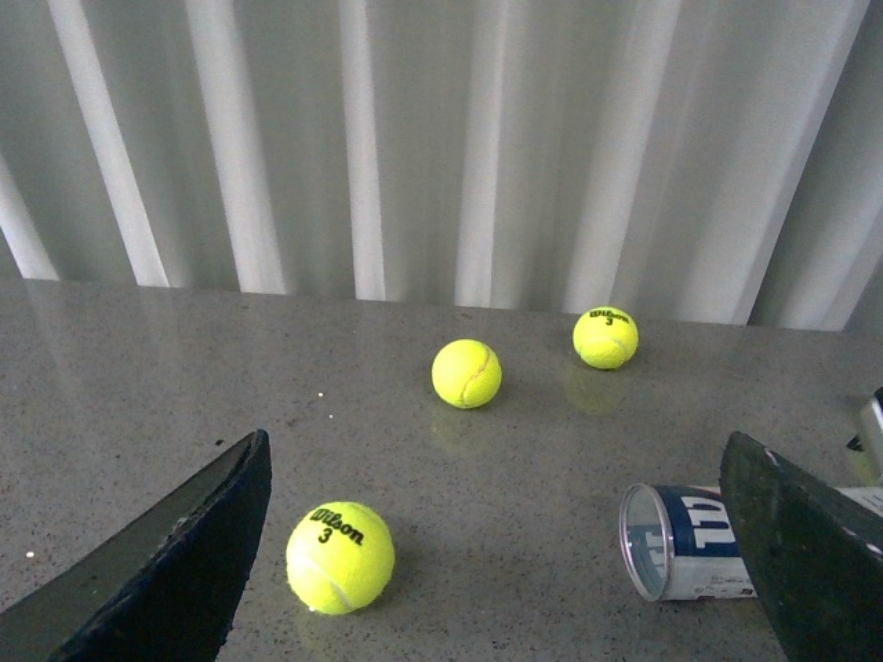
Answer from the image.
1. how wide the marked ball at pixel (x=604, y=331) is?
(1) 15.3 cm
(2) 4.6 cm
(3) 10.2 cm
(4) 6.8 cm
(4)
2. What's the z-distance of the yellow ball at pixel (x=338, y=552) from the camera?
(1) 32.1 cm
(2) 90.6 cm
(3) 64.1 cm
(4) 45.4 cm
(1)
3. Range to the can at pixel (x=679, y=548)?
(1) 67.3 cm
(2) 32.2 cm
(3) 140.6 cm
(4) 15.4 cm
(2)
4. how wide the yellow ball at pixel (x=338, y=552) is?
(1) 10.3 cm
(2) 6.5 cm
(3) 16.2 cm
(2)
